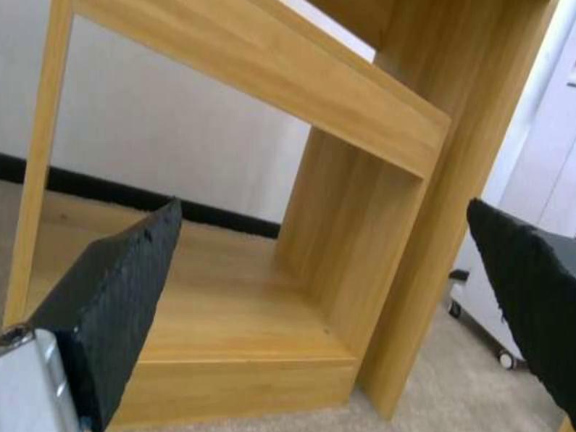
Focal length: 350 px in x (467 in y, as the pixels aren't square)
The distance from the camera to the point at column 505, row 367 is 124.3 cm.
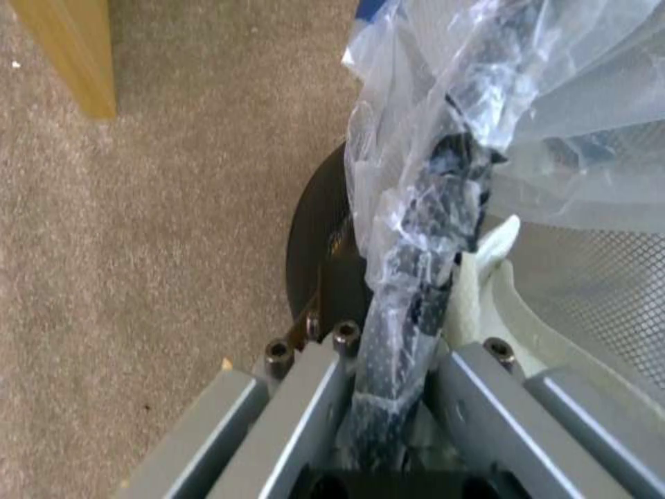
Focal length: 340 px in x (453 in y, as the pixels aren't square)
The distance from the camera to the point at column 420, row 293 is 9.5 cm.
